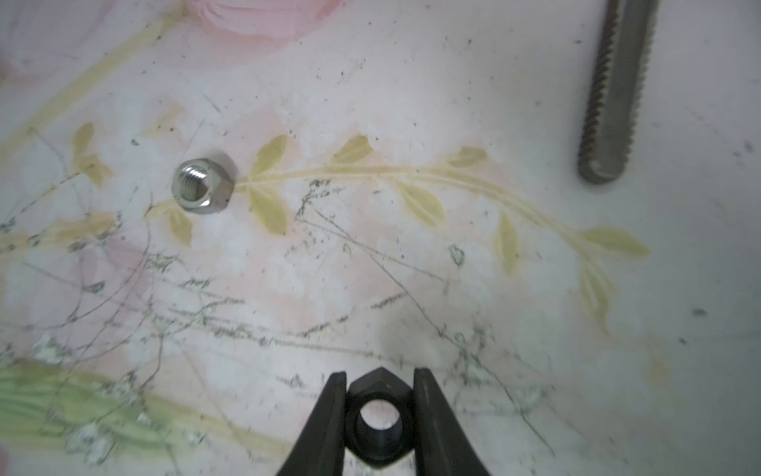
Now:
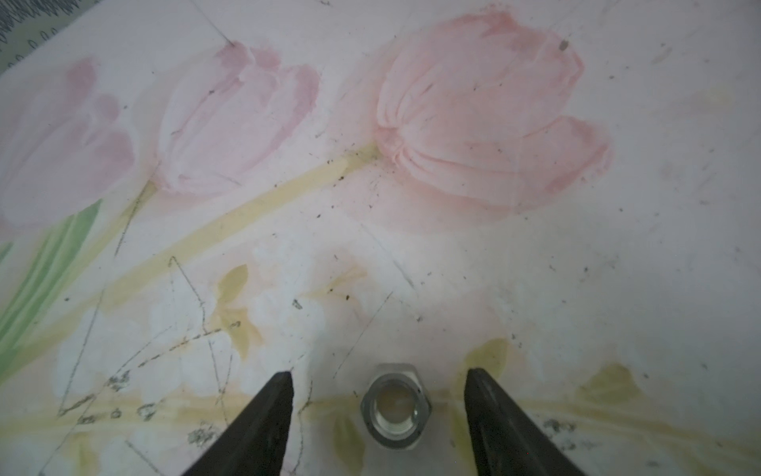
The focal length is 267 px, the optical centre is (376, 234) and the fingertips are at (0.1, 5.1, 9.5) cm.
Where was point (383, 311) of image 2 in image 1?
[198, 133]
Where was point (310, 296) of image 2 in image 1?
[143, 134]
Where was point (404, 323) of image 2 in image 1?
[214, 138]
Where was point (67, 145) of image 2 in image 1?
out of view
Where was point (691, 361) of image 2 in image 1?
[406, 122]
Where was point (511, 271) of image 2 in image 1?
[289, 86]
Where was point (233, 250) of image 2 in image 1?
[79, 112]
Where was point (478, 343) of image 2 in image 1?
[266, 141]
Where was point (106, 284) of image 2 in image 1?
out of view
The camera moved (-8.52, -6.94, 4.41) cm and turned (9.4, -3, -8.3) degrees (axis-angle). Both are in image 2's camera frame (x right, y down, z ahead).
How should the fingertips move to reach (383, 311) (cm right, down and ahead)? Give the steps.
In image 1: (198, 133)
Lens distortion: small, but non-square pixels can throw off triangulation
Depth by eye ~ 11.3 cm
Right of the camera ~ 0.3 cm
Down from the camera ~ 3.0 cm
From the fingertips = (right, down, depth) - fingertips = (0.3, 3.0, 11.3) - (0.1, 5.1, 9.5) = (0.2, -2.1, 1.8) cm
Would closing now pinch that exact spot? no
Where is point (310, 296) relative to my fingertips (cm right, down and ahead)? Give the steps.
In image 1: (143, 134)
Lens distortion: small, but non-square pixels can throw off triangulation
Depth by eye ~ 11.8 cm
Right of the camera ~ -2.9 cm
Down from the camera ~ 2.5 cm
From the fingertips = (right, down, depth) - fingertips = (-2.9, 2.5, 11.8) - (0.1, 5.1, 9.5) = (-3.0, -2.6, 2.3) cm
Would closing now pinch that exact spot? no
